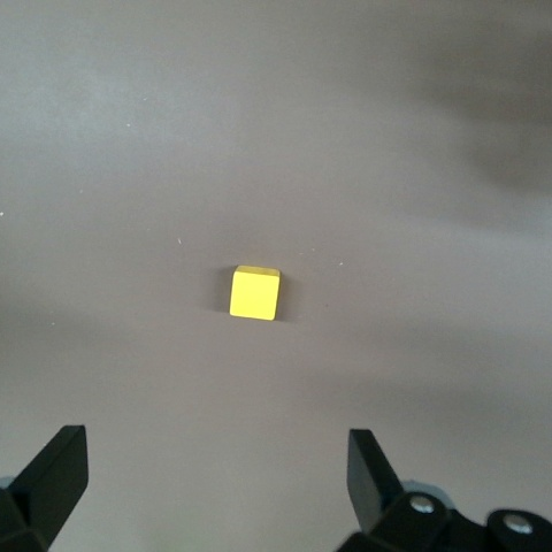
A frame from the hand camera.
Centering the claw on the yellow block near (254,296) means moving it 1.8 cm to the right and 0.3 cm up.
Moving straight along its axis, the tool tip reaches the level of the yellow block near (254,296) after 32.3 cm.
